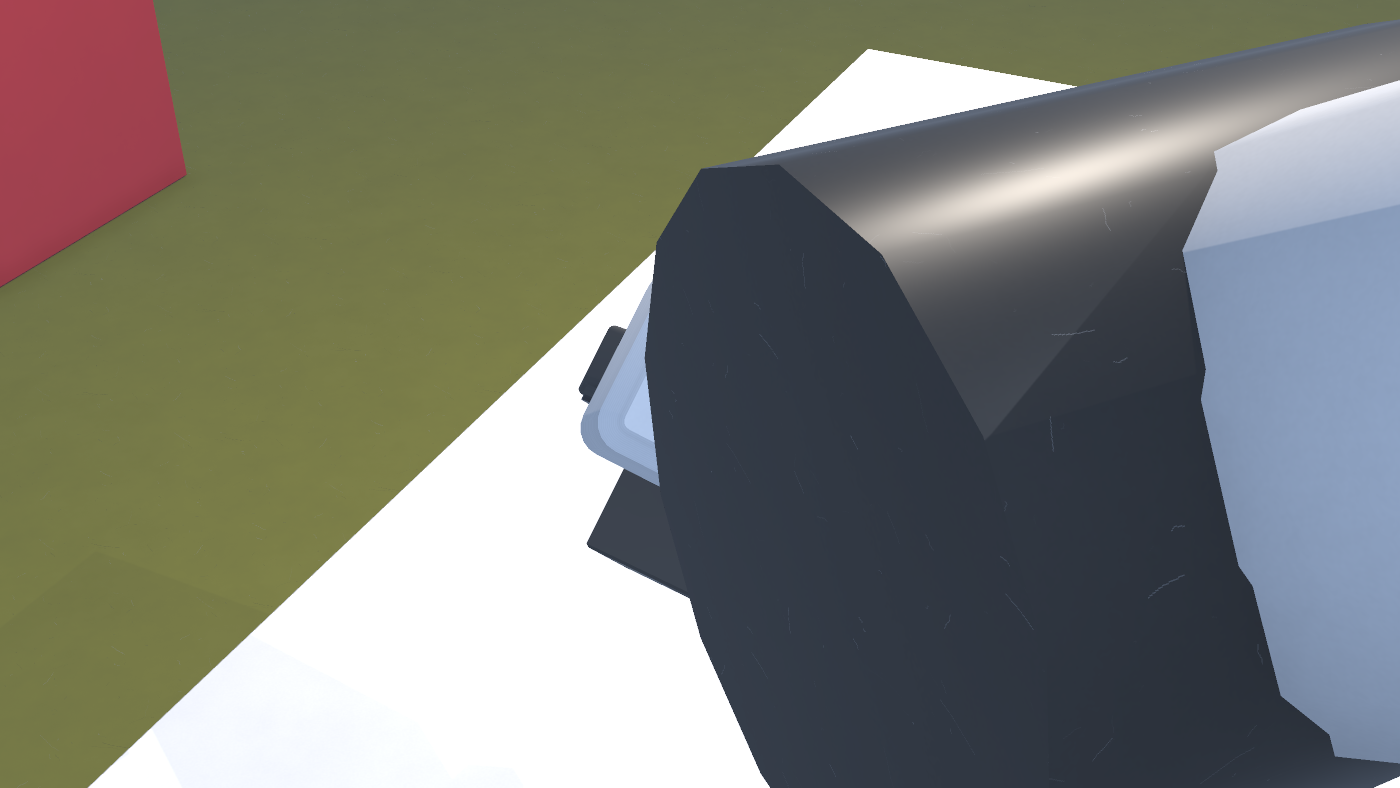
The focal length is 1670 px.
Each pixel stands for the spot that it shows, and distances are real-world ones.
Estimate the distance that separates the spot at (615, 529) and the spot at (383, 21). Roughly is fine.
approximately 257cm
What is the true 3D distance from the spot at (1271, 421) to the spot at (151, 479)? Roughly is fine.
approximately 176cm
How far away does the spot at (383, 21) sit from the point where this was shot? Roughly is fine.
approximately 289cm
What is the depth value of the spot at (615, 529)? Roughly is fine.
approximately 47cm
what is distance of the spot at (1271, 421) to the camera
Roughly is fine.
approximately 16cm
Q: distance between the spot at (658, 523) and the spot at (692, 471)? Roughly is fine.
approximately 22cm
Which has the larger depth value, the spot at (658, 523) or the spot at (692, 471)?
the spot at (658, 523)
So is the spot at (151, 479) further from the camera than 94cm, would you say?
yes
